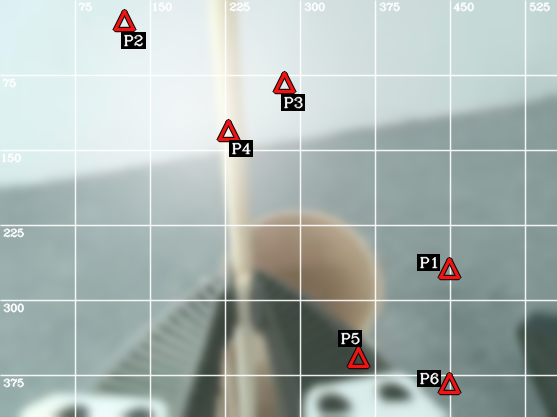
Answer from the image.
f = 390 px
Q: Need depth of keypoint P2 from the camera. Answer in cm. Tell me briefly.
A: 35.9 cm.
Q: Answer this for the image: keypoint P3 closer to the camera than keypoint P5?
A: no
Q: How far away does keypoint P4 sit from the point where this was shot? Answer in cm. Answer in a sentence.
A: That's 10.5 cm.
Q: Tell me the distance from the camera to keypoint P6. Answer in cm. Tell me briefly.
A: Somewhere near 32.2 cm.
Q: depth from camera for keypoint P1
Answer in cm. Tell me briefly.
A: Maybe 37.6 cm.
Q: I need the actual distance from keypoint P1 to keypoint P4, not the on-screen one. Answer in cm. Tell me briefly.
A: Around 33.3 cm.
